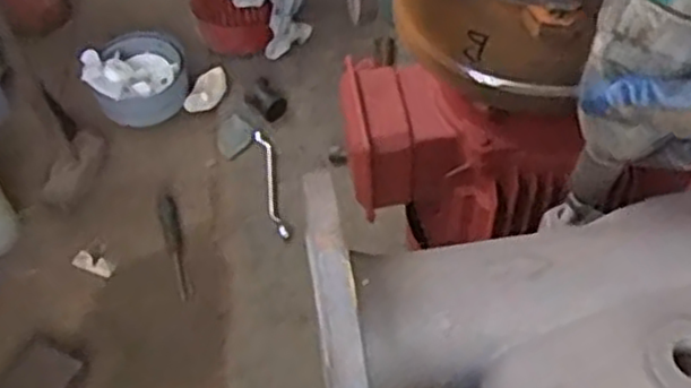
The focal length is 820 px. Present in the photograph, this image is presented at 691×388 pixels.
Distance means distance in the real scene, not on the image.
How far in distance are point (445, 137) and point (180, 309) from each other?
55.3 cm

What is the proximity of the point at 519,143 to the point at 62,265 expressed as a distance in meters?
0.820

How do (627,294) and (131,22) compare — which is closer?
(627,294)

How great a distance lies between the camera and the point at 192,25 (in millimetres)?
1614

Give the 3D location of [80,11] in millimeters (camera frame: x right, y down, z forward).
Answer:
(-533, -367, 1638)

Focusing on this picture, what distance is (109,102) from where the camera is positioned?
142.2 centimetres

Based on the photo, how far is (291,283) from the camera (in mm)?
1290

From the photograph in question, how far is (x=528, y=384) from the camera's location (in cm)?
40.5

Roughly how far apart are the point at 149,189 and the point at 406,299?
108.0 centimetres

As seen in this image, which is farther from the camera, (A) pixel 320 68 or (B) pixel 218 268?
(A) pixel 320 68

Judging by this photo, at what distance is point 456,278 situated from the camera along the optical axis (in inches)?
17.25

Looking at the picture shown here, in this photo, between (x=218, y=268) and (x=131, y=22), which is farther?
(x=131, y=22)

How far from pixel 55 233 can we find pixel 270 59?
1.719 ft

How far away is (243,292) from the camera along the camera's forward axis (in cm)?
128.6

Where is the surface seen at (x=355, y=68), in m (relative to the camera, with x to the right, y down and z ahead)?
(0.012, -0.158, 1.044)

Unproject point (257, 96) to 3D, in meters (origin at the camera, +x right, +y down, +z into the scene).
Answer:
(-0.163, -0.179, 1.509)

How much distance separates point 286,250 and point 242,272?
3.17 inches

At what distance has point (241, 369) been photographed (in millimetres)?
1206

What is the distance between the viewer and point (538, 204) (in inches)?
37.71

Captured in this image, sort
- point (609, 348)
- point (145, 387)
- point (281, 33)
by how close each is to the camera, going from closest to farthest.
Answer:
point (609, 348) < point (145, 387) < point (281, 33)

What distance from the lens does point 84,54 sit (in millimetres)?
1447

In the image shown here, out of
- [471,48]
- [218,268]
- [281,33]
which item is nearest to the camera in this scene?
[471,48]

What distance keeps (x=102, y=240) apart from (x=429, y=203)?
23.46 inches
